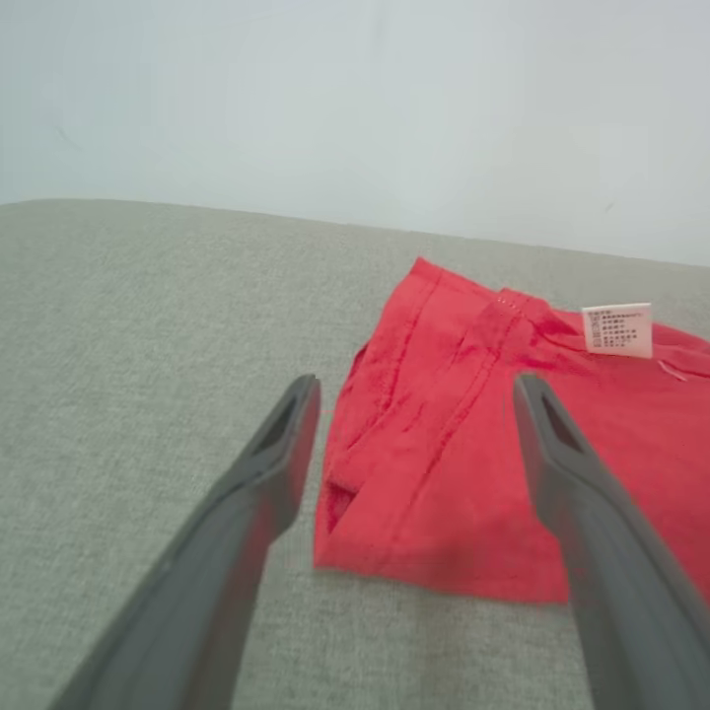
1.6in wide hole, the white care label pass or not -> yes
